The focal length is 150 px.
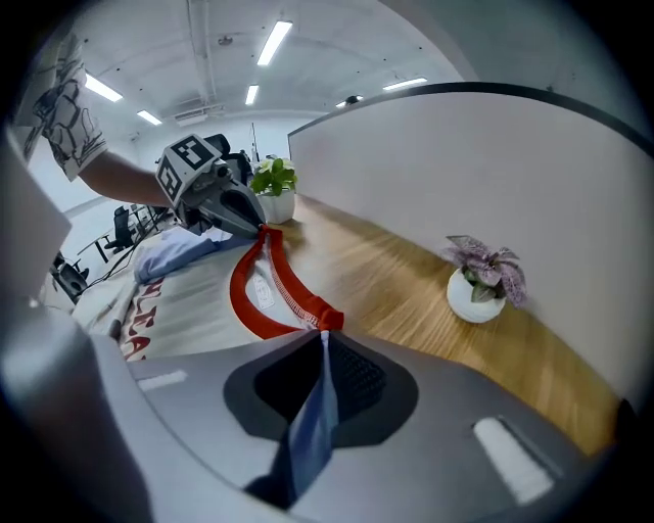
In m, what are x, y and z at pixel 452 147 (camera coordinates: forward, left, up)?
(0.145, -0.164, 0.142)

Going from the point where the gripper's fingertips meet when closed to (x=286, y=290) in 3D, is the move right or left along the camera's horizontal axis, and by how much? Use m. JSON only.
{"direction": "left", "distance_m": 0.037}

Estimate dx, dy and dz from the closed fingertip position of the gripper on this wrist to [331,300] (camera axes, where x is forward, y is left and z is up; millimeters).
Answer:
(52, -12, 6)

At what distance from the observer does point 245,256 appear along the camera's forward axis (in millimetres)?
218

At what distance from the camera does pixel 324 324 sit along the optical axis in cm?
13.3

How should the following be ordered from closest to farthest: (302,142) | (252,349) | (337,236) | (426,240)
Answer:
(252,349) < (426,240) < (337,236) < (302,142)

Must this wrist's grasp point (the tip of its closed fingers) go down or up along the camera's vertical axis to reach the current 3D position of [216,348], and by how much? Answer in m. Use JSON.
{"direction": "down", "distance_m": 0.038}

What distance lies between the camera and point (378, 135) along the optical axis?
0.23m

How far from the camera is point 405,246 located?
0.807 feet

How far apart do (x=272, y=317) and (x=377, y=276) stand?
0.13 meters

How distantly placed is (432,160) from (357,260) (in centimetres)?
18.5

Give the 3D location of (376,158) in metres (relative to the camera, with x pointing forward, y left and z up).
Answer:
(0.257, -0.093, 0.183)

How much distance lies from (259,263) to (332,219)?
210mm

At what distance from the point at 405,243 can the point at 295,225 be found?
0.748ft

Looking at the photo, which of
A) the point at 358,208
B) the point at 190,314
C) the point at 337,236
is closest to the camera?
the point at 190,314

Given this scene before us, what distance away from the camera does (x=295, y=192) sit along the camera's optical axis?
650 millimetres

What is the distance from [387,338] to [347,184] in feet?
1.11

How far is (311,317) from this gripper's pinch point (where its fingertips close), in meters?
0.03

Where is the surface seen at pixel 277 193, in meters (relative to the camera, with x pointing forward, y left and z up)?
(0.291, 0.100, 0.125)

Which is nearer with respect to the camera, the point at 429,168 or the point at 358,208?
the point at 429,168

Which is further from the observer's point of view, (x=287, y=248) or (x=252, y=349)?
(x=287, y=248)

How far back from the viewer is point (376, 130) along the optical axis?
228 mm

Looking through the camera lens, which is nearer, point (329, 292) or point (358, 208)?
point (329, 292)

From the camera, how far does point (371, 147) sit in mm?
255

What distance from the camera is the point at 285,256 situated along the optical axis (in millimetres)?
230

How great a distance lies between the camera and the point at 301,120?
14.468 ft
